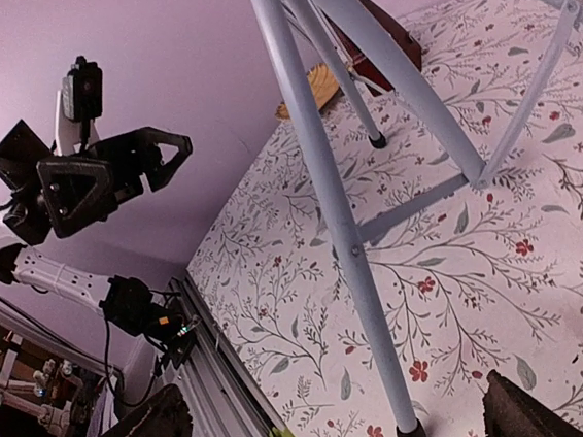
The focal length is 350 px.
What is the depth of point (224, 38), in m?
0.76
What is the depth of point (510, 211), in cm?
26.2
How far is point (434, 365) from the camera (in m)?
0.24
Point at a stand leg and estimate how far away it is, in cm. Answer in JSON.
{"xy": [286, 63], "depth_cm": 14.2}
